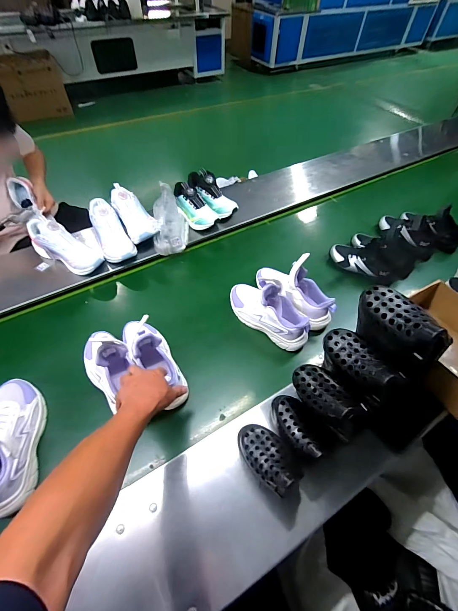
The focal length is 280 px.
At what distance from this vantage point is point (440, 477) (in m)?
0.819

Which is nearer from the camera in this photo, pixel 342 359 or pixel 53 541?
pixel 53 541

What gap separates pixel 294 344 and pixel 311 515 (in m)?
0.351

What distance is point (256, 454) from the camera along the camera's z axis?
19.28 inches

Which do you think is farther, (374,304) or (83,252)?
(83,252)

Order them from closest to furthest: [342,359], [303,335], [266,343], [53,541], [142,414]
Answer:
[53,541]
[142,414]
[342,359]
[303,335]
[266,343]

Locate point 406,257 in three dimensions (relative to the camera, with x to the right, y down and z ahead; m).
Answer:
(0.546, -0.149, 0.852)

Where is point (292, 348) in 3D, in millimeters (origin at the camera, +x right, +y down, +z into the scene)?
(164, 110, 714)

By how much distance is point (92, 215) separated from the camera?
2.833 feet

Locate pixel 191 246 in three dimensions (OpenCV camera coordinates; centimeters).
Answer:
(-12.8, -20.3, 95.0)

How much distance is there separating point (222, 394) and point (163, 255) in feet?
1.584

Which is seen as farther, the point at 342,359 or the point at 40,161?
the point at 40,161

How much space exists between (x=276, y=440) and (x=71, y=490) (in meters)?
0.346

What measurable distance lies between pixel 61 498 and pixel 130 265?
71.7cm

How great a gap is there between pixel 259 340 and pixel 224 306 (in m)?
0.149

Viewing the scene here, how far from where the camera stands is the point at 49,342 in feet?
2.507

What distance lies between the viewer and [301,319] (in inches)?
27.93

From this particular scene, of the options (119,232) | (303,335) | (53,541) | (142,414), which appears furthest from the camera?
(119,232)

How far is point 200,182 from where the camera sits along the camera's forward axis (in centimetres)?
101.6

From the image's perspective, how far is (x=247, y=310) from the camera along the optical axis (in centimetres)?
75.9

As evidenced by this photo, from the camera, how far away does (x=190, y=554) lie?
0.487 m

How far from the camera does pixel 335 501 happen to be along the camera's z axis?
1.730 ft

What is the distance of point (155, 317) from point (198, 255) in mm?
271
